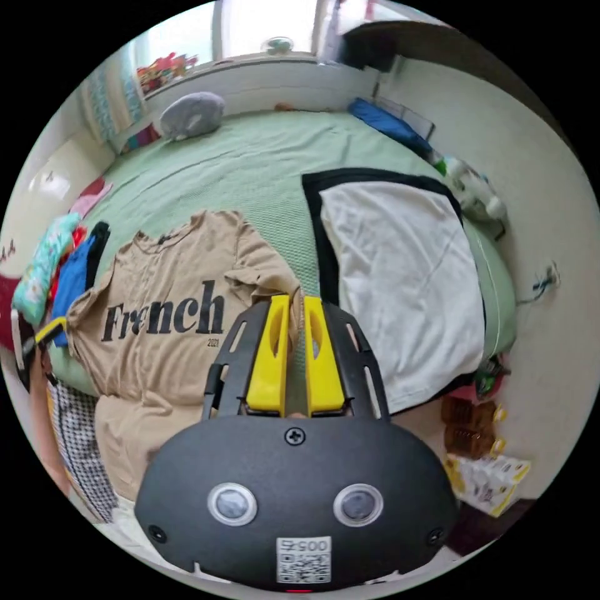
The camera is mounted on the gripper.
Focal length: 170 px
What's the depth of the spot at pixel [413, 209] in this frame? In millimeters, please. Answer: Around 205 millimeters.
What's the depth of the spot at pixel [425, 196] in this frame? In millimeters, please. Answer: Around 205 millimeters.
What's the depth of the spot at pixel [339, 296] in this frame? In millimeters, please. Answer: Around 220 millimeters.
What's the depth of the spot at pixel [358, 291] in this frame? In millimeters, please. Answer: Around 182 millimeters.
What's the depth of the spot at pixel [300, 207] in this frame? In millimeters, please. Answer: Around 340 millimeters.
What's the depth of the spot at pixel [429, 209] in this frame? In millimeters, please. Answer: Around 208 millimeters.
